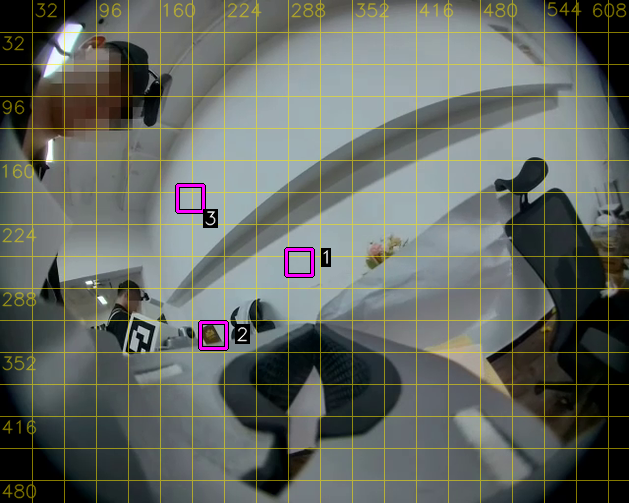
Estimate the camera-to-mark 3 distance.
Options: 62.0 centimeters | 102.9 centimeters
102.9 centimeters

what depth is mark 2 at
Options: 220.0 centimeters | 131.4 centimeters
131.4 centimeters

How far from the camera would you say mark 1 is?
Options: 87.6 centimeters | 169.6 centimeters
87.6 centimeters

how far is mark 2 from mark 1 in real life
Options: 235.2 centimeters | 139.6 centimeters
139.6 centimeters

